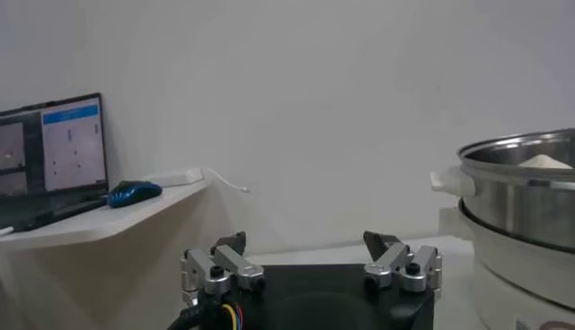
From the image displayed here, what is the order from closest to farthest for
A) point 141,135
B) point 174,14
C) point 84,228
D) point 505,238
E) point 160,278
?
point 505,238 → point 84,228 → point 174,14 → point 141,135 → point 160,278

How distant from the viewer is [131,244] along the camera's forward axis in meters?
0.79

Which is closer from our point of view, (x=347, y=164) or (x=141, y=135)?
(x=347, y=164)

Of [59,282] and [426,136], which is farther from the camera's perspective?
[59,282]

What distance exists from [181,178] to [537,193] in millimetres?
596

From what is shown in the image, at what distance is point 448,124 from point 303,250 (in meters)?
0.43

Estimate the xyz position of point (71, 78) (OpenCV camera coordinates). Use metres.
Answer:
(-0.553, -0.226, 0.738)

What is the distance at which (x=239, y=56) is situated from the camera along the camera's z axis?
2.191 ft

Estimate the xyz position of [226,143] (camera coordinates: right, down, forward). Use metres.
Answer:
(-0.151, -0.059, 0.704)

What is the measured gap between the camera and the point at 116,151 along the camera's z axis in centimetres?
74.6

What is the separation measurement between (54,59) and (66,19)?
4.14 inches

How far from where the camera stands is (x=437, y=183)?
0.36 meters

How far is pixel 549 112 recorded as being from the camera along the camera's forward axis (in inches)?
23.24

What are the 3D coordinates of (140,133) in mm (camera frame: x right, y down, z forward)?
(-373, -86, 732)

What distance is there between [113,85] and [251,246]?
0.52 meters

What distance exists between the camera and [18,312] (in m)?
0.89

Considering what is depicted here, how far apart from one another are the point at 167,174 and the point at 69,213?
0.20 metres

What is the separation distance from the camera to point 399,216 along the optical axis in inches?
26.38

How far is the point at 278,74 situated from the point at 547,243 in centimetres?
55.0

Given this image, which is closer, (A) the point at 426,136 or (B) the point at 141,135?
(A) the point at 426,136

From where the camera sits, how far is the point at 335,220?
695 millimetres

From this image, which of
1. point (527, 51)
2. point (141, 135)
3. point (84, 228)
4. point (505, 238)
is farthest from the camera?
point (141, 135)

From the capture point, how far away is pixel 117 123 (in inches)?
29.00
